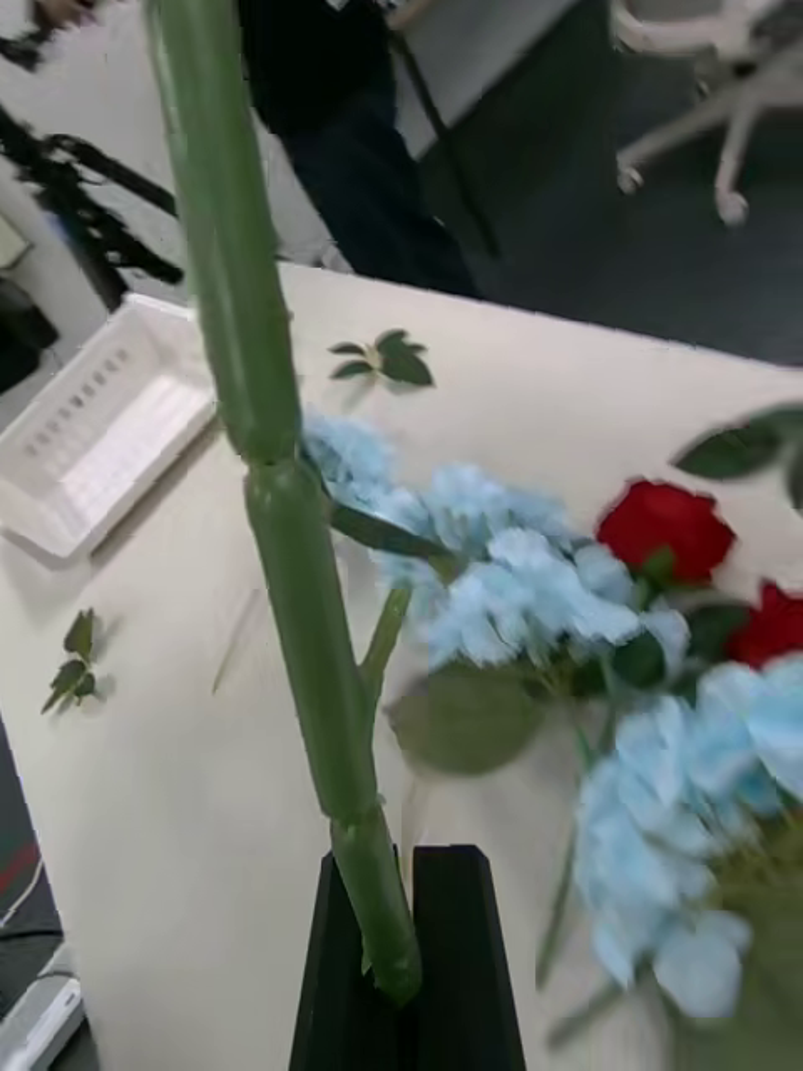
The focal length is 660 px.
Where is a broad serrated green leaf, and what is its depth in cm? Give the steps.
Location: (467, 720)
Edge pixels: (428, 677), (501, 766)
Span in pixels = √((501 - 428)² + (766 - 677)²) = 115 px
True span ≈ 7.8 cm
Distance = focal length × true span / span in pixels = 660 × 7.8 / 115 = 44.8 cm
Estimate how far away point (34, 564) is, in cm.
94.0
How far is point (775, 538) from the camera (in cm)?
43.9
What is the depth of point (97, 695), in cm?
70.5
